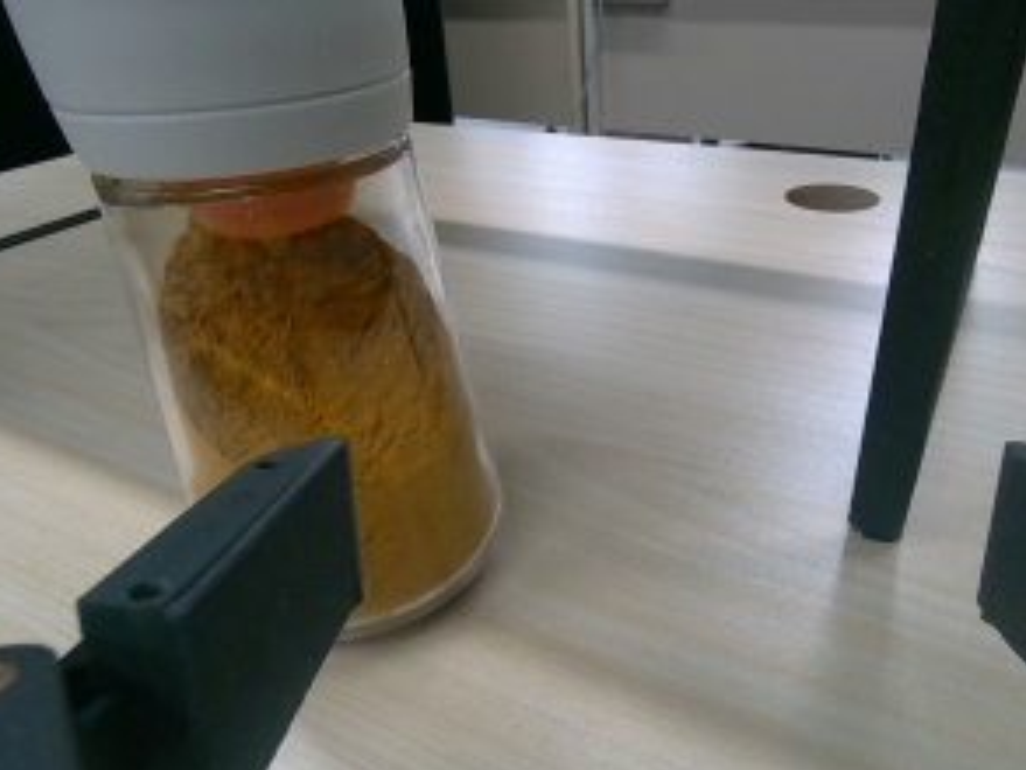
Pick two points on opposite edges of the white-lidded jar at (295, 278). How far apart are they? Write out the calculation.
Physical size ≈ 4.0 cm
Opposite edges: (144, 335), (430, 229)
Apparent size = √((430 − 144)² + (335 − 229)²) = 305 px
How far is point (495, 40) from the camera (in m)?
1.657
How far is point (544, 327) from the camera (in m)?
0.225
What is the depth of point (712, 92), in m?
1.496
